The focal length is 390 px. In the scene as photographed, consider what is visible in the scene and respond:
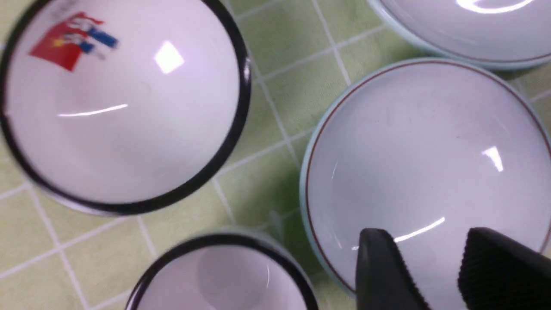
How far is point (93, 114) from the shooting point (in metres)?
0.202

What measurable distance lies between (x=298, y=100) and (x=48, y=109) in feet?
0.414

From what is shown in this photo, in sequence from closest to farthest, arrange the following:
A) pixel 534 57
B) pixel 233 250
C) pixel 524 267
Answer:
pixel 524 267 < pixel 233 250 < pixel 534 57

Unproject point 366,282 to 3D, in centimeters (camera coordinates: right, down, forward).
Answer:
(2.2, 3.0, 9.5)

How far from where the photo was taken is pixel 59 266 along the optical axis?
0.211m

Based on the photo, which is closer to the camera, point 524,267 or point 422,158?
point 524,267

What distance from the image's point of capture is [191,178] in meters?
0.167

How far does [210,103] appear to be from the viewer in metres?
0.187

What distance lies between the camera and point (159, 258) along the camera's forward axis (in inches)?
5.66

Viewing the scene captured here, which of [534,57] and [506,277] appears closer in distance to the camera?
[506,277]

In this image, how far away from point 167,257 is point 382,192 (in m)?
0.130

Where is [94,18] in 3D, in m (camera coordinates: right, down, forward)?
(-0.087, -0.067, 0.186)

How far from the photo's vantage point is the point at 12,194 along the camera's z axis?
209 mm

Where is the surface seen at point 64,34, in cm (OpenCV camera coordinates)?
(-10.0, -5.9, 18.5)

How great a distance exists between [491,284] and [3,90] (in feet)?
0.643

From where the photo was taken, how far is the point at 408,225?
0.224m

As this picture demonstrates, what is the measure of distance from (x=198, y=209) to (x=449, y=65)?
0.150 m

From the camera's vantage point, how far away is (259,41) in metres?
0.219

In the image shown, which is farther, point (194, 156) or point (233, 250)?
point (194, 156)

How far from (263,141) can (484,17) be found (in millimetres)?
140

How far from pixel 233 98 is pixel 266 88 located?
2.09 inches

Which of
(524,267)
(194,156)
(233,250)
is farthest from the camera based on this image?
(194,156)

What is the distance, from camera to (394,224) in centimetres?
22.3
